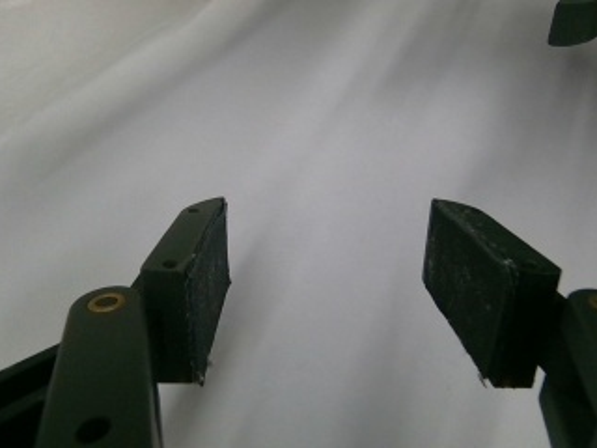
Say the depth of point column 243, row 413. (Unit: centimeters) 12.8
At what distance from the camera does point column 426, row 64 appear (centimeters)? 20.7
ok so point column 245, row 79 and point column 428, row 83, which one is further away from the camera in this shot point column 428, row 83
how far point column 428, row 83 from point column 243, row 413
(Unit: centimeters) 17.1
